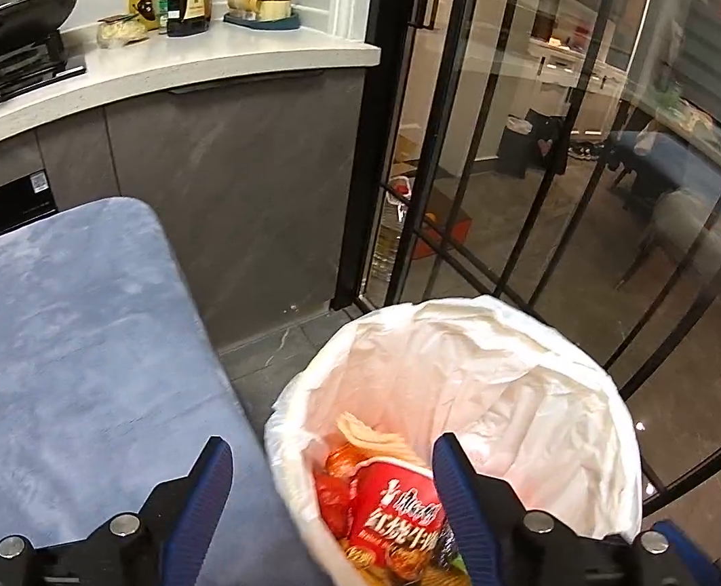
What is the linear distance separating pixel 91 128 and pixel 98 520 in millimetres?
606

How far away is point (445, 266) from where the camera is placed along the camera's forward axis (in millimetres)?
891

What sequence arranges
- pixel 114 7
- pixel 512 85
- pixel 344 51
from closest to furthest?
pixel 512 85 → pixel 344 51 → pixel 114 7

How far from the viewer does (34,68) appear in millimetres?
543

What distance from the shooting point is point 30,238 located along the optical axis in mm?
312

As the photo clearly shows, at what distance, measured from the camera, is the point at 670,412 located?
0.515m

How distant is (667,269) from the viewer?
47.2cm

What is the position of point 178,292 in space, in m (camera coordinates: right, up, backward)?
(-0.136, 0.002, -0.293)

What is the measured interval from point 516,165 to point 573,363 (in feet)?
1.503

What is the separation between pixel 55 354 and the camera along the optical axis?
231 mm

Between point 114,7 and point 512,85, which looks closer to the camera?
point 512,85

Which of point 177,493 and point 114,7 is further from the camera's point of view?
point 114,7

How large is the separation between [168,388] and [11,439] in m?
0.115

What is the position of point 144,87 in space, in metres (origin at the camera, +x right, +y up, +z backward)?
(-0.328, 0.333, -0.534)

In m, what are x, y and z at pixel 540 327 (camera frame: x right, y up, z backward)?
(0.143, -0.025, -0.309)

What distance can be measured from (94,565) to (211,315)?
0.971 m

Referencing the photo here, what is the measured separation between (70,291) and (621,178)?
66.3 cm

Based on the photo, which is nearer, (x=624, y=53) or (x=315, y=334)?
(x=624, y=53)

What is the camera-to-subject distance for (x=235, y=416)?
231 mm

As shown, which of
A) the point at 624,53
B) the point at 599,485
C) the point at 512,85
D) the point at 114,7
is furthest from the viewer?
the point at 114,7

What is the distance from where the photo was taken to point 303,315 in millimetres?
1209

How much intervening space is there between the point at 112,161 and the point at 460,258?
2.254ft

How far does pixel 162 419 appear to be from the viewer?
8.57 inches
